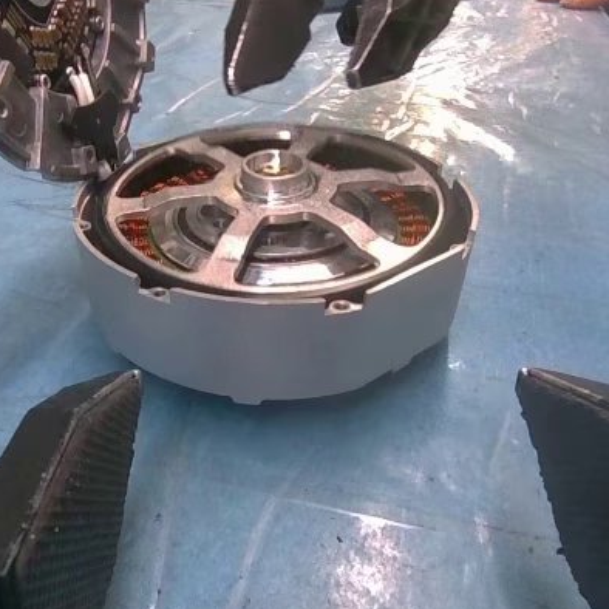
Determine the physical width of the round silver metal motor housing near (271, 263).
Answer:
Approx. 81mm.
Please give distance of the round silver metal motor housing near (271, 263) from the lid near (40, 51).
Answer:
Approx. 71mm.
